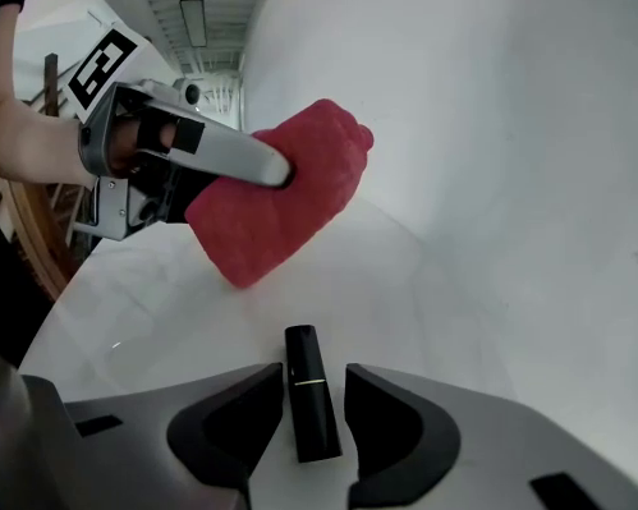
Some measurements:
Prompt: I want to know how far the red cloth is from the camera. Use centimeters.
Response: 12.5

Prompt: Point to the small black tube, then give the depth in centimeters.
Response: (311, 408), 8.6 cm

Prompt: Which sits further from the lens, the spot at pixel (386, 169) or the spot at pixel (347, 116)?
Response: spot at pixel (386, 169)

